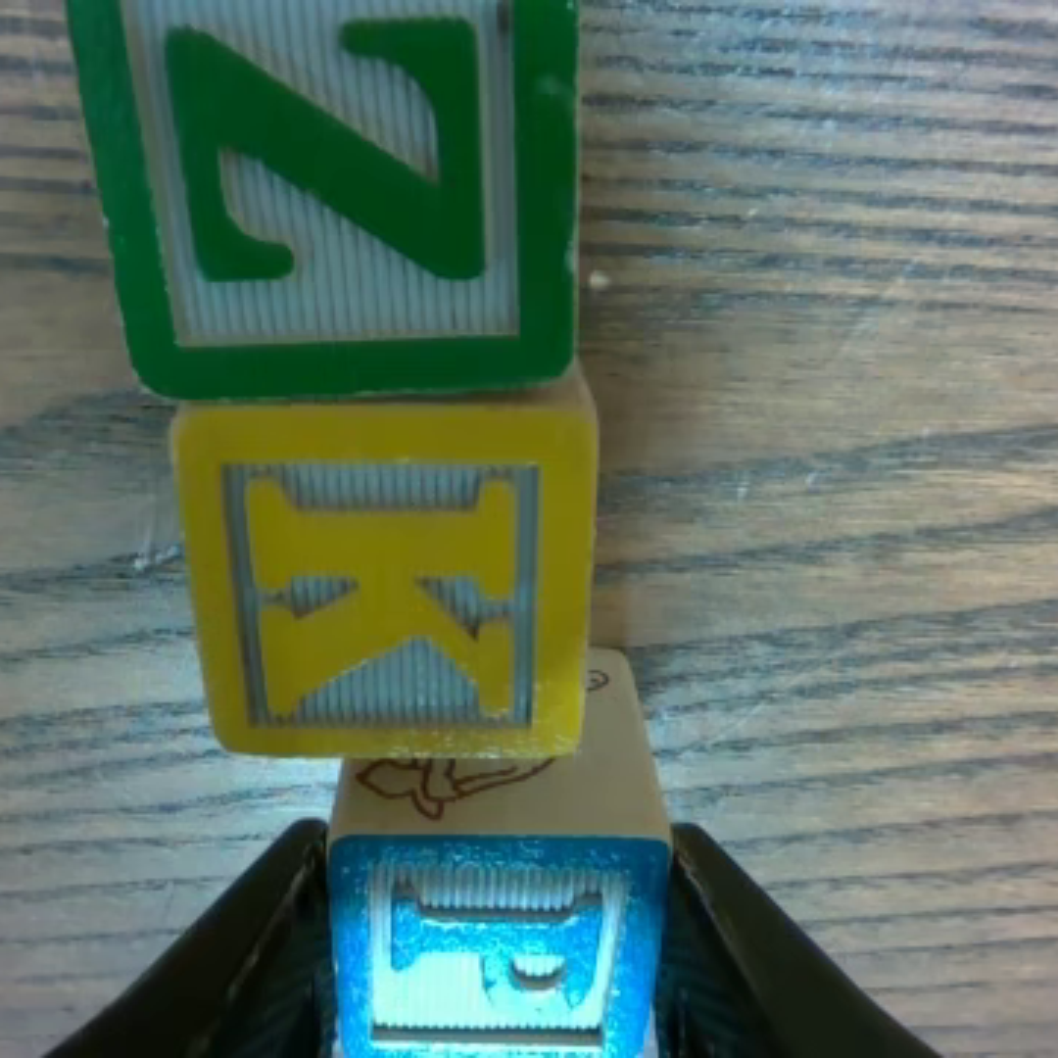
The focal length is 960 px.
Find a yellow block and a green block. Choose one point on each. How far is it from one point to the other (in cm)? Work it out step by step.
Yellow block: at (389, 515), depth ≈ 6.9 cm
Green block: at (336, 142), depth ≈ 5.8 cm
Gap in the image plane ≈ 2.3 cm
Depth gap = 6.9 − 5.8 = 1.1 cm
Distance = √(gap in the image plane² + depth gap²) = √(2.3² + 1.1²) = 2.5 cm
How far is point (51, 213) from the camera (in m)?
0.09
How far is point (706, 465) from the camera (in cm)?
10.0
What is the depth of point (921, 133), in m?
0.09
